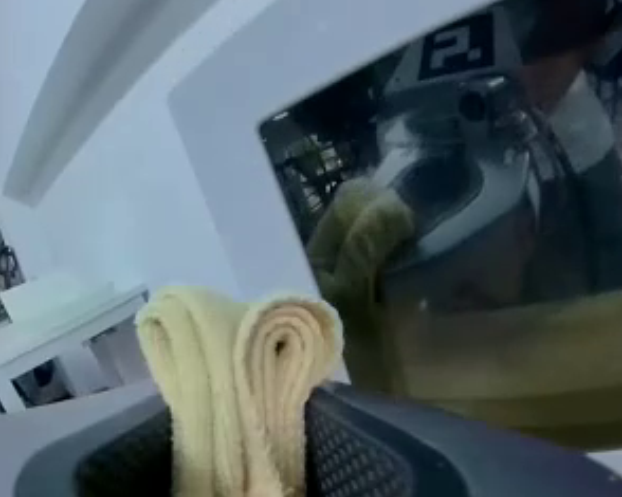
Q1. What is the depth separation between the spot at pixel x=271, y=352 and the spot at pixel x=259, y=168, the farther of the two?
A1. 3.7 centimeters

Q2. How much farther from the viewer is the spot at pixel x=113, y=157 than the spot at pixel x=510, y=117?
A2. 81.4 centimeters

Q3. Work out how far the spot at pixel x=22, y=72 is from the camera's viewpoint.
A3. 74.9 centimeters

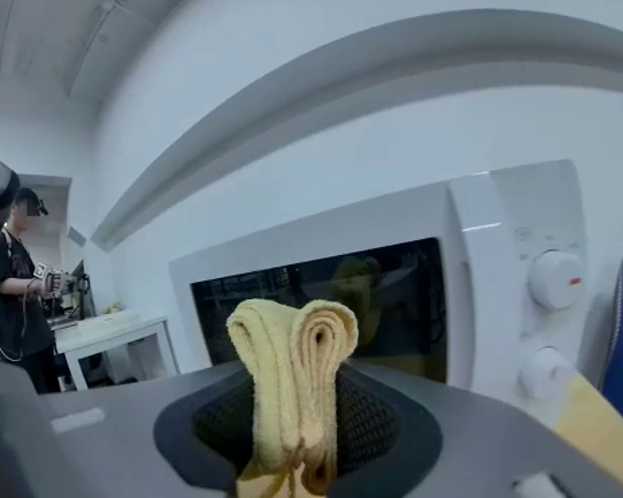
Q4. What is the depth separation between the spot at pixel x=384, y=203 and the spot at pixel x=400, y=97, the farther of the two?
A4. 36.2 centimeters

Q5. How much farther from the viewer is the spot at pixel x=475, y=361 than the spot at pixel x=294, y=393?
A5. 3.0 centimeters

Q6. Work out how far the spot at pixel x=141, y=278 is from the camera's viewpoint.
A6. 111.1 centimeters

